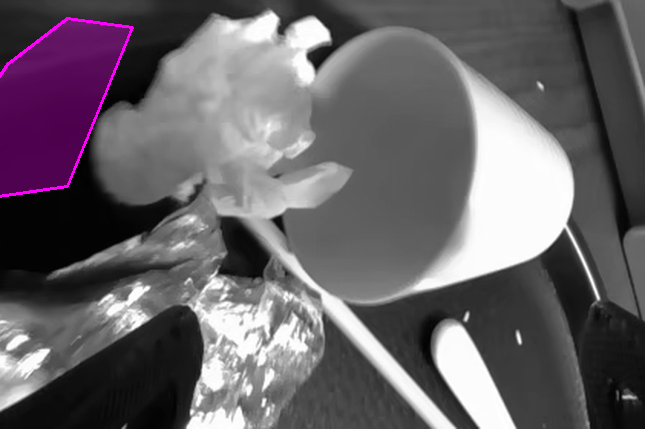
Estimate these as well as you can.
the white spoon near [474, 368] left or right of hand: right
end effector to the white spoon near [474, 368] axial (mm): 76
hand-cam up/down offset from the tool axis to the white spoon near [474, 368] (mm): down: 100
